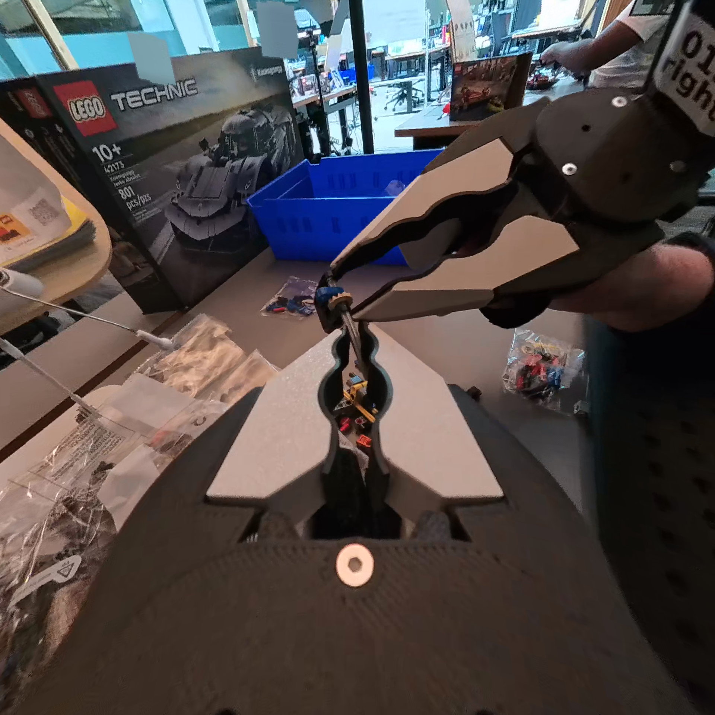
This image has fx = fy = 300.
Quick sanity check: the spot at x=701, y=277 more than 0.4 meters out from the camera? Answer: no
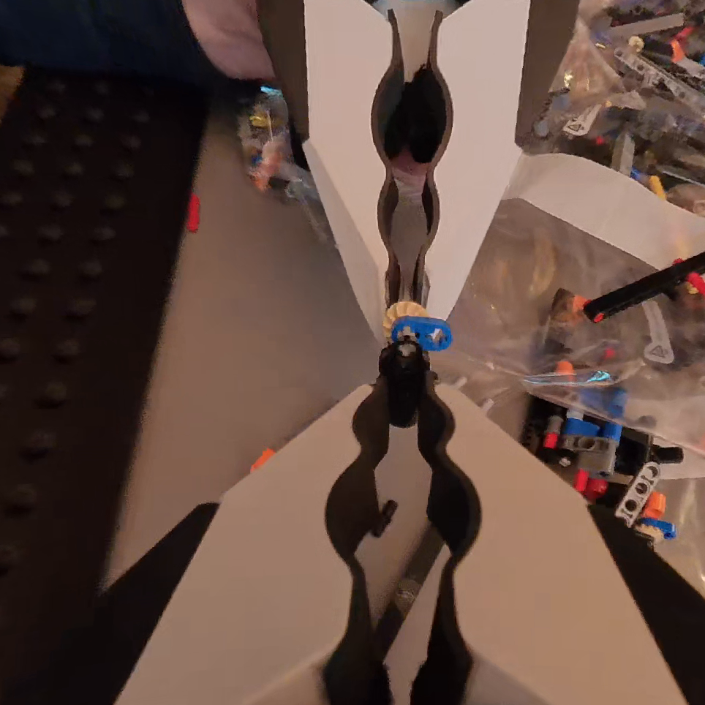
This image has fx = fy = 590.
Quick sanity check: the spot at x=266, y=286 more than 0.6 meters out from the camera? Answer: no
